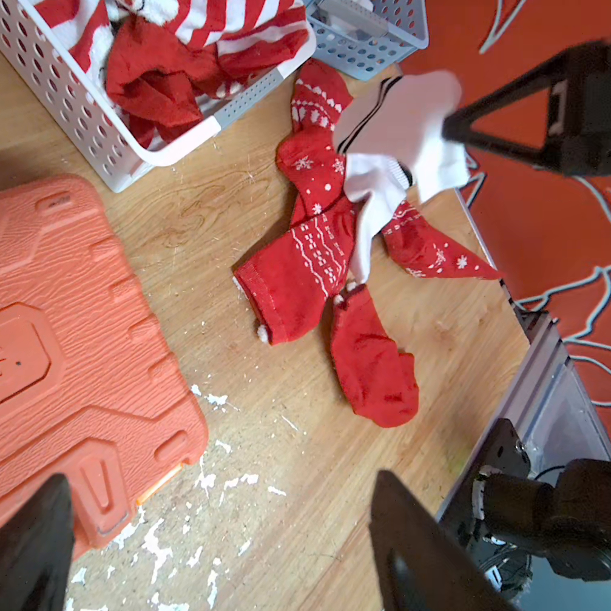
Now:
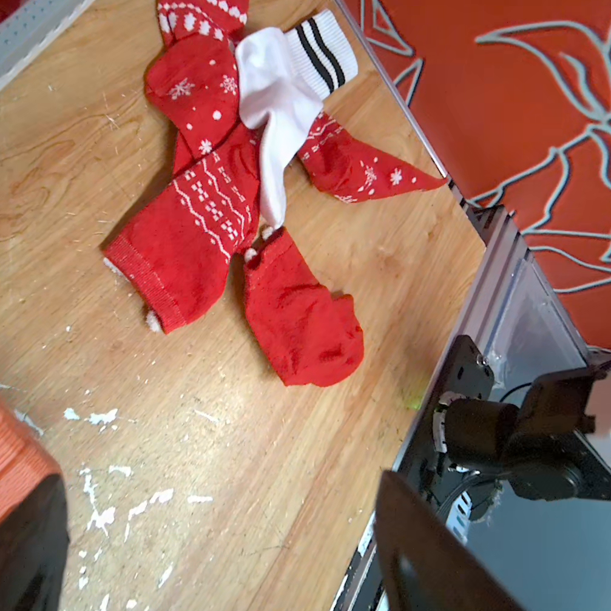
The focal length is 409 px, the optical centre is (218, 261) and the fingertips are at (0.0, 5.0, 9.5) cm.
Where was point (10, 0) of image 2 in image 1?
[213, 86]
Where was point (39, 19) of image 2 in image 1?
[247, 104]
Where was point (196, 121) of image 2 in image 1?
[313, 189]
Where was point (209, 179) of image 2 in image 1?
[318, 234]
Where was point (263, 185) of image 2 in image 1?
[357, 247]
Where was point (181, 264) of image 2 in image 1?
[289, 294]
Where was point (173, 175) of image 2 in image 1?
[290, 225]
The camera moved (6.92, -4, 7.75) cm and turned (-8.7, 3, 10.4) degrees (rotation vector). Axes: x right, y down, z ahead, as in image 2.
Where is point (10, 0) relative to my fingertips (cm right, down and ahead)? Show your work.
Match in image 1: (213, 86)
Lens distortion: small
Corrected for the turn = (213, 86) rotated by (8.7, -3, -10.4) degrees = (150, 12)
Disparity in x = 150 - 10 = 140 px
Pixels from centre = 150 - 218 = -68 px
Depth = (focal length * move right - pixels from centre * move ahead) / disparity = (409 * 6.92 - (-68) * 7.75) / 140 = (2830.28 - (-527)) / 140 = 3357.28 / 140 = 24.0 cm
Right of the camera: about -12.3 cm
Down from the camera: about -14.3 cm
From the fingertips = (right, down, depth) - fingertips = (-12.3, -14.3, 24.0) - (0.0, 5.0, 9.5) = (-12.3, -19.3, 14.5) cm
Between the fingers? no
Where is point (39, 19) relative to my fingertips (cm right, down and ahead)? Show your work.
Match in image 1: (247, 104)
Lens distortion: small
Corrected for the turn = (247, 104) rotated by (8.7, -3, -10.4) degrees = (190, 27)
Disparity in x = 190 - 39 = 151 px
Pixels from centre = 190 - 218 = -28 px
Depth = (focal length * move right - pixels from centre * move ahead) / disparity = (409 * 6.92 - (-28) * 7.75) / 151 = (2830.28 - (-217)) / 151 = 3047.28 / 151 = 20.2 cm
Right of the camera: about -8.9 cm
Down from the camera: about -11.2 cm
From the fingertips = (right, down, depth) - fingertips = (-8.9, -11.2, 20.2) - (0.0, 5.0, 9.5) = (-8.9, -16.2, 10.7) cm
Between the fingers? no
